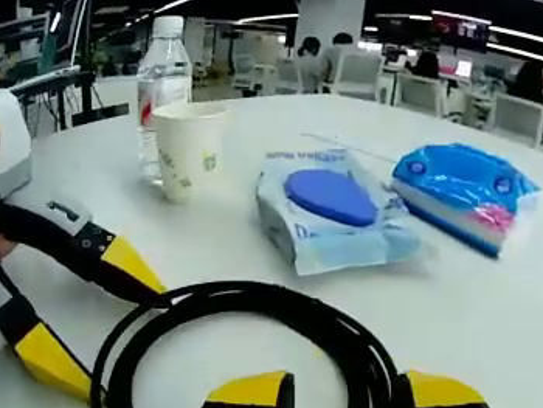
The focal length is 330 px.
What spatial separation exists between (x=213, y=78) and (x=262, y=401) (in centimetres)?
568.5

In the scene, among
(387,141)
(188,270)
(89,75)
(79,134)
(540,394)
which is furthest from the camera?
(89,75)

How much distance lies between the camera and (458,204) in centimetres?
25.2

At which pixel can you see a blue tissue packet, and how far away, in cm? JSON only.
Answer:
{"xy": [466, 194], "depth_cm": 25.2}

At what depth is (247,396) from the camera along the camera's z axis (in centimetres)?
8.9

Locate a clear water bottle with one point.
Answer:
[163, 93]

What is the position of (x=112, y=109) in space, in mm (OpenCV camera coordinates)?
(-1076, -625, 1950)

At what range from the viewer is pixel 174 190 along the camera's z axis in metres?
0.30

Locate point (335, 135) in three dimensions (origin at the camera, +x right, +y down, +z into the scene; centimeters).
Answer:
(11.2, -12.3, 57.4)

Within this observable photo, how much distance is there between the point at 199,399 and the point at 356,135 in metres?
0.54

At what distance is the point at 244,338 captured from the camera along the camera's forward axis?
166mm

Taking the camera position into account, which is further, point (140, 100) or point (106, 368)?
point (140, 100)

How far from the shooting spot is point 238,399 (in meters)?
0.09

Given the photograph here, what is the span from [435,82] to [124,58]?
4.66 meters

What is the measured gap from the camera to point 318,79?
3.25 metres

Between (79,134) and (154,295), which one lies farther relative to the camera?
(79,134)

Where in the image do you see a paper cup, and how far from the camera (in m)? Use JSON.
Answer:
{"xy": [188, 151], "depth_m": 0.279}

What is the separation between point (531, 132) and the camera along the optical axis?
72.31 inches

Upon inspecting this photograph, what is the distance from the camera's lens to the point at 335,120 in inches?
27.87

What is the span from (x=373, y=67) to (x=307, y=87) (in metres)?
0.80

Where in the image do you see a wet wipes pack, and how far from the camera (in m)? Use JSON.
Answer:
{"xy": [325, 213], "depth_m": 0.251}
